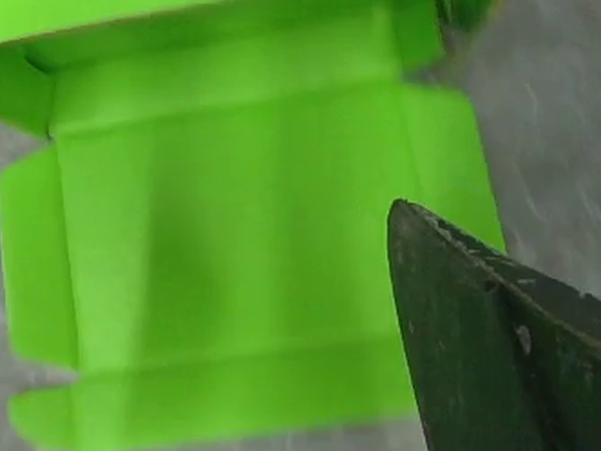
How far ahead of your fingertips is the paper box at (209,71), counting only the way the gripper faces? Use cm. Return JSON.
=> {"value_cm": 9.1}
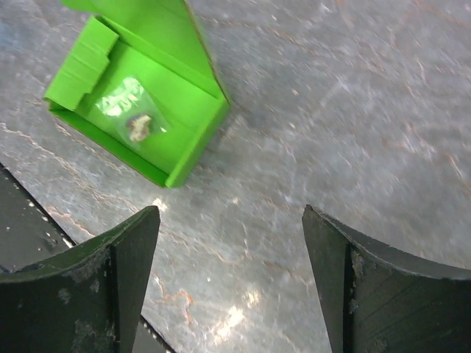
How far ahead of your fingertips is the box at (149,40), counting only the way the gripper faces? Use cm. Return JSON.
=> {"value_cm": 12.7}
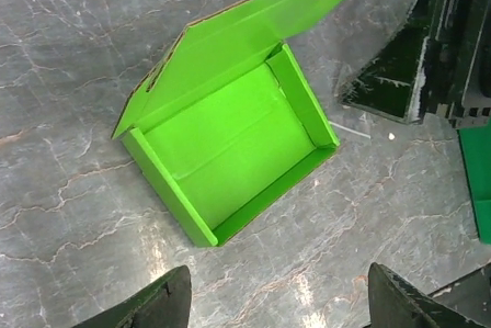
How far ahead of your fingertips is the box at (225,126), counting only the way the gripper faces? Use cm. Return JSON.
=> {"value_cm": 15.5}
